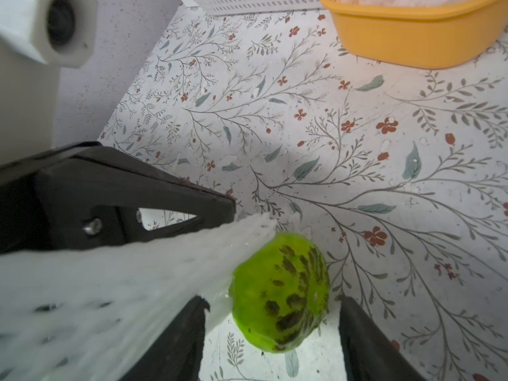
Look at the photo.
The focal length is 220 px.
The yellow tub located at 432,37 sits 212 millimeters from the gripper's fingertips.
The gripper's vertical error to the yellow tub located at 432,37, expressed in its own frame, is 106 millimeters up.
